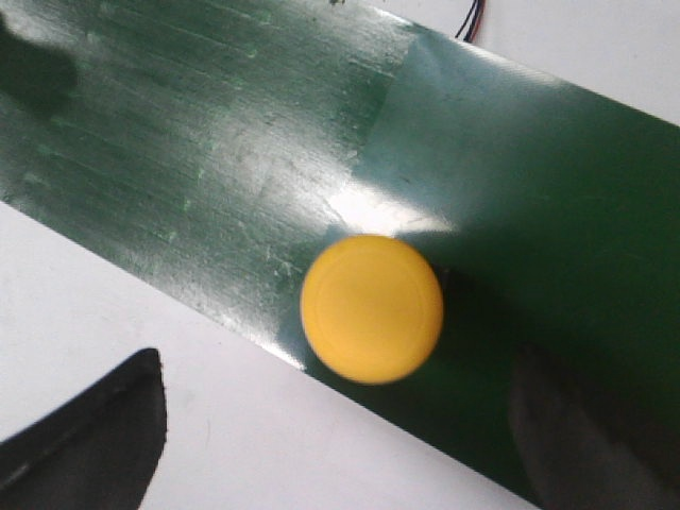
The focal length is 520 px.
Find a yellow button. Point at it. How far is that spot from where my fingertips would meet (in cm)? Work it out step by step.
Where the fingertips would meet: at (350, 386), depth ~ 11.7 cm
Yellow button: at (372, 303), depth ~ 13.4 cm
Forward = object depth - fingertip depth = 13.4 - 11.7 = 1.7 cm
Right of the fingertips ~ 0.6 cm
Down from the fingertips ~ -1.6 cm
Total distance = sqrt(forward**2 + right**2 + down**2) = sqrt(1.7**2 + 0.6**2 + (-1.6)**2) = 2.4 cm
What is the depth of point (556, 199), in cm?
19.8
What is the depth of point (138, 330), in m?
0.311
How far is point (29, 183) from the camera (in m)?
0.249
